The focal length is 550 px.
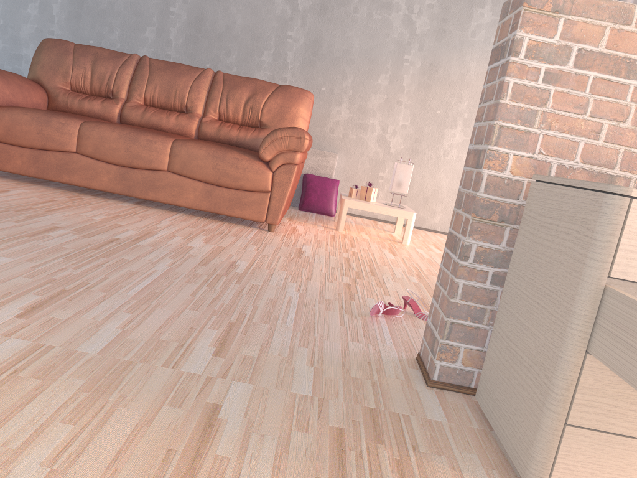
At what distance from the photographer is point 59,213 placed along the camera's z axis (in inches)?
107

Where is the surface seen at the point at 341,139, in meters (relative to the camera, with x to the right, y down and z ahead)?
(0.21, -0.90, 4.99)

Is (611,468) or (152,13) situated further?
(152,13)

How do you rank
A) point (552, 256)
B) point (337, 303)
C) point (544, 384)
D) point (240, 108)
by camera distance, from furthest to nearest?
1. point (240, 108)
2. point (337, 303)
3. point (552, 256)
4. point (544, 384)

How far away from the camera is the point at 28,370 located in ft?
3.83

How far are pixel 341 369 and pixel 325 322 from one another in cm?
38

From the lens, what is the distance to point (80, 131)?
3.30 m

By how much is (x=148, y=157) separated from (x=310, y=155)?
1.83 meters

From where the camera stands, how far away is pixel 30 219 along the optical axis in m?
2.49

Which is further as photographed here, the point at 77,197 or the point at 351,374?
the point at 77,197

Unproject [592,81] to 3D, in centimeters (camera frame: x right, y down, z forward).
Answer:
(68, -39, 136)

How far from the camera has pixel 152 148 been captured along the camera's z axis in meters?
3.30

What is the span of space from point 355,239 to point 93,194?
1722 millimetres

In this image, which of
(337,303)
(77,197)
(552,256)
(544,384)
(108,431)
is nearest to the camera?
(108,431)

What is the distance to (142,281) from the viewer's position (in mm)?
1924

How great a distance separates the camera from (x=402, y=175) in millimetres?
4091

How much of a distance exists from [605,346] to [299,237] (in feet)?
8.35

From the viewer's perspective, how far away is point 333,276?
2557mm

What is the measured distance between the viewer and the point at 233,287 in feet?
6.79

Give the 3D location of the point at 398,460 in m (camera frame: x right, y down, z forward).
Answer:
(0.16, 0.44, 1.10)

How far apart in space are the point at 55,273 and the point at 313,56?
11.8ft

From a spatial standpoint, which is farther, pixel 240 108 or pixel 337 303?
pixel 240 108

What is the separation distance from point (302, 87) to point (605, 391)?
429 centimetres
